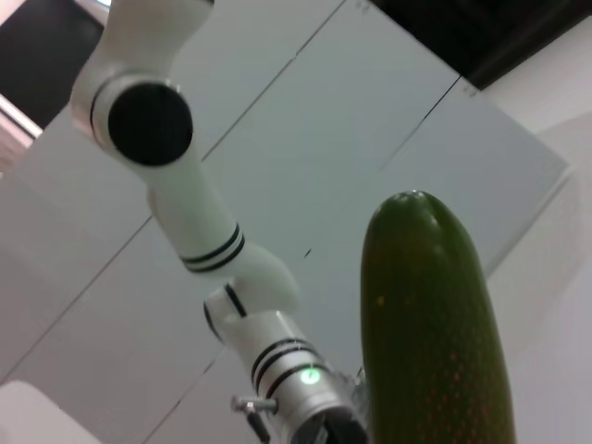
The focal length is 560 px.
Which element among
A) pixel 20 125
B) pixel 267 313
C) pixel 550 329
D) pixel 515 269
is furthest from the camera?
pixel 20 125

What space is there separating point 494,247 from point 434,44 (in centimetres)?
286.2

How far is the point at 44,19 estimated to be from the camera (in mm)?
2716

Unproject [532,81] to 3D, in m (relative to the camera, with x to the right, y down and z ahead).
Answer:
(0.775, -0.479, 1.904)

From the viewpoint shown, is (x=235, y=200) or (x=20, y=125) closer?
(x=235, y=200)

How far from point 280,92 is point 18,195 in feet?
1.841

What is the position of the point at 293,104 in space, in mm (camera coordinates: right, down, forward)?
(-18, -250, 1168)

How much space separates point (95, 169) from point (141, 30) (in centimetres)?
79.0

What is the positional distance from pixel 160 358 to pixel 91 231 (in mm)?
286

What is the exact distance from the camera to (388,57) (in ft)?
3.913

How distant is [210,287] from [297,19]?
1.923ft

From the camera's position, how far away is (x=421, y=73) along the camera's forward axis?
1.195 meters

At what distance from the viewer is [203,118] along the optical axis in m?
1.152

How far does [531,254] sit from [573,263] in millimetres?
145

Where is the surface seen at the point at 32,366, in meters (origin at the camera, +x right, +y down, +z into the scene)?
(-0.520, 0.276, 1.091)

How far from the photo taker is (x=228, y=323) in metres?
0.549

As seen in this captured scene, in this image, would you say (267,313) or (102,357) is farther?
(102,357)

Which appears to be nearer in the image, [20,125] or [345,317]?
[345,317]

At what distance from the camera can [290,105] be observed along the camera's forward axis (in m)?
1.167

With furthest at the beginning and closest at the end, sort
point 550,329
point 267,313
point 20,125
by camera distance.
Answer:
point 20,125, point 550,329, point 267,313

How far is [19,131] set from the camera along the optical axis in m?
2.653

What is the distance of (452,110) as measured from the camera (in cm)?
119.3

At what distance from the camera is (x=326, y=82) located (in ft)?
3.862
